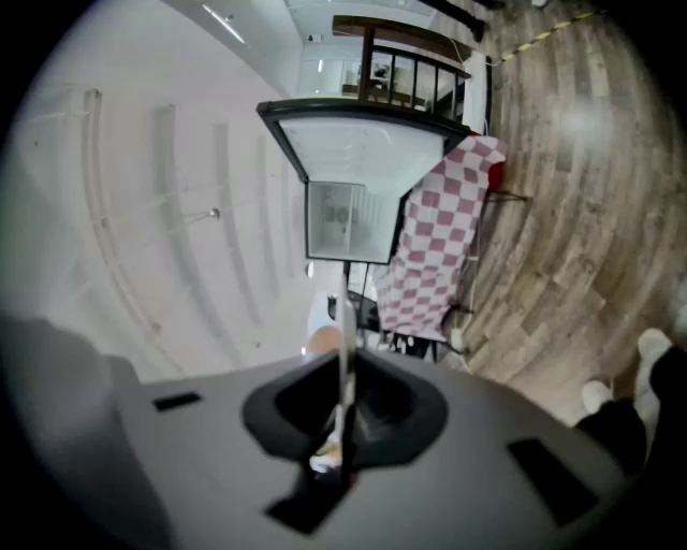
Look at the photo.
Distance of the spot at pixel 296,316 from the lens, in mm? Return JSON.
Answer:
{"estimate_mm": 4283}
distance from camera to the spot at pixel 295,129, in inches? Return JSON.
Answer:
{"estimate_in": 11.4}
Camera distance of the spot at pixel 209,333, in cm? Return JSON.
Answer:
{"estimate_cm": 246.4}
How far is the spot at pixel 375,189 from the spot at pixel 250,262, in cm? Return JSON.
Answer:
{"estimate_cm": 377.0}
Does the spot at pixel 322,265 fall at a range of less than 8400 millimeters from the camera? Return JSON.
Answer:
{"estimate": true}
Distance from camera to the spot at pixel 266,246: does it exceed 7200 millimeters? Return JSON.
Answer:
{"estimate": false}
